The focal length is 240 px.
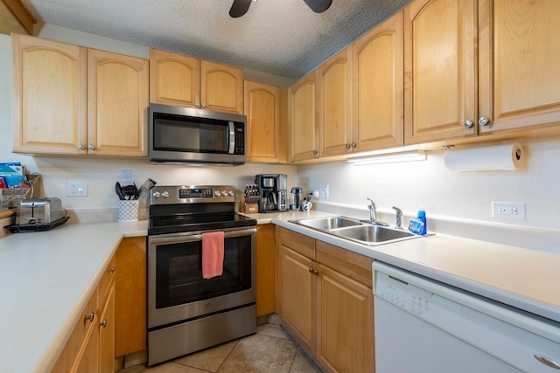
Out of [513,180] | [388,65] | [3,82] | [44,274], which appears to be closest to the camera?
[44,274]

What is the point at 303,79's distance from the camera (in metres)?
2.20

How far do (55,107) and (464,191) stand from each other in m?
2.62

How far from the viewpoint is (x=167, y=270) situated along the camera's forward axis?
1.65 meters

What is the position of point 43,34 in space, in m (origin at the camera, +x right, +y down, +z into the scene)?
(-1.77, -1.14, 1.83)

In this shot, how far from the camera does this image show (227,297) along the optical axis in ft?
6.04

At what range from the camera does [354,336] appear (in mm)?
1247

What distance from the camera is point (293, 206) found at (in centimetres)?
255

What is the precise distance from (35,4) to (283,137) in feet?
6.55

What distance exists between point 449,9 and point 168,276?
216cm

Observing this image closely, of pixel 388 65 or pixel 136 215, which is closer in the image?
pixel 388 65

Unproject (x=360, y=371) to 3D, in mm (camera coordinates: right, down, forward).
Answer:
(399, 914, 1202)

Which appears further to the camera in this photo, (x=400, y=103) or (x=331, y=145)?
(x=331, y=145)

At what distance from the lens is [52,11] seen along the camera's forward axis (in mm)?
1692

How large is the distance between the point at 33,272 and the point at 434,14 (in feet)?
6.51

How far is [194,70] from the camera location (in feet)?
6.57

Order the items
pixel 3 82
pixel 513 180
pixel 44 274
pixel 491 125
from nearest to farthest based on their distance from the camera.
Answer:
pixel 44 274
pixel 491 125
pixel 513 180
pixel 3 82

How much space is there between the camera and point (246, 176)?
254cm

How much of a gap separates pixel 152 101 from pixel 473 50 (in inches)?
78.4

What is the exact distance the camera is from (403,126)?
4.38ft

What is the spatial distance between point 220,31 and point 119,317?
7.06ft

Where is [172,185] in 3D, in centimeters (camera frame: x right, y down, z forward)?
(-96, -1, 218)

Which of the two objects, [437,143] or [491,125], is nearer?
[491,125]
